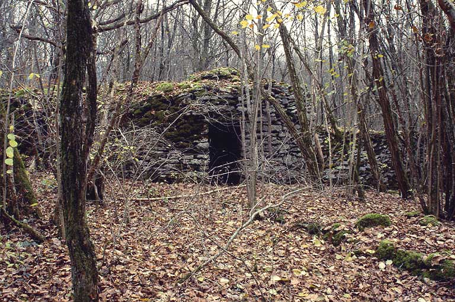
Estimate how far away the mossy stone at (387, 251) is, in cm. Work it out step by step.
Edge pixels: (375, 250), (396, 250)
True size ≈ 26.2 cm
Size in the image = 396 - 375 = 21 px
Focal length ≈ 330 px
Depth = focal length × true size / size in the image = 330 × 26.2 / 21 = 411.7 cm
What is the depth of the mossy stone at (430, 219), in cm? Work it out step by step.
Edge pixels: (418, 221), (438, 221)
True size ≈ 28.8 cm
Size in the image = 438 - 418 = 20 px
Depth = focal length × true size / size in the image = 330 × 28.8 / 20 = 475.2 cm
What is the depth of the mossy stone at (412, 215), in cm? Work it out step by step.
Edge pixels: (405, 216), (420, 212)
True size ≈ 24.6 cm
Size in the image = √((420 - 405)² + (216 - 212)²) = 16 px
Depth = focal length × true size / size in the image = 330 × 24.6 / 16 = 507.4 cm
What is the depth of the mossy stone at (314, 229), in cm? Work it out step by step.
Edge pixels: (306, 228), (321, 228)
True size ≈ 22.9 cm
Size in the image = 321 - 306 = 15 px
Depth = focal length × true size / size in the image = 330 × 22.9 / 15 = 503.8 cm
